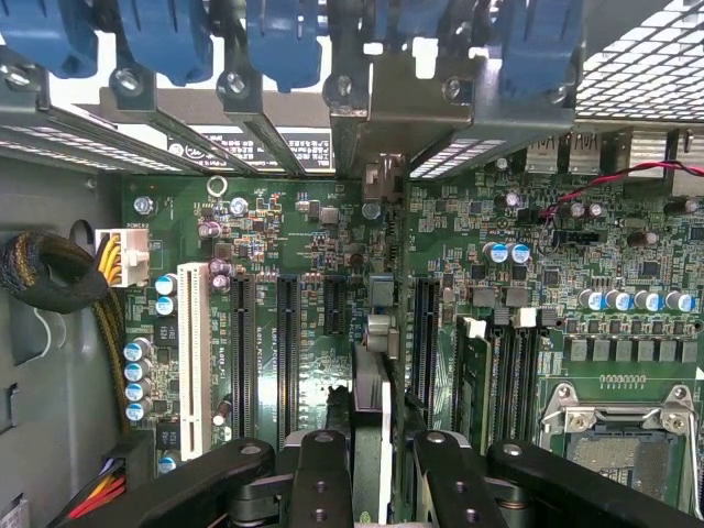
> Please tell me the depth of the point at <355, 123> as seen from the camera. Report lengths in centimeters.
Relative to the camera, the point at <355, 123> sits at a depth of 9.0 centimeters.
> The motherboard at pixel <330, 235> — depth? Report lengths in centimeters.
The motherboard at pixel <330, 235> appears at a camera distance of 19.3 centimeters.
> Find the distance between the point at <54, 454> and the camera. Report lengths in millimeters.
From the viewpoint of this photo, the point at <54, 454> is 160 millimeters away.
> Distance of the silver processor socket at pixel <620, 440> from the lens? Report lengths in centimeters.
The silver processor socket at pixel <620, 440> appears at a camera distance of 20.3 centimeters.
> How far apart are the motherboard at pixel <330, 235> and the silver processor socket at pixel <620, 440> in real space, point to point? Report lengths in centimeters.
Measured in 3D, the distance from the motherboard at pixel <330, 235> to the silver processor socket at pixel <620, 440> is 16.7 centimeters.
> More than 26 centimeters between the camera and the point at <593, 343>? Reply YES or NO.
NO
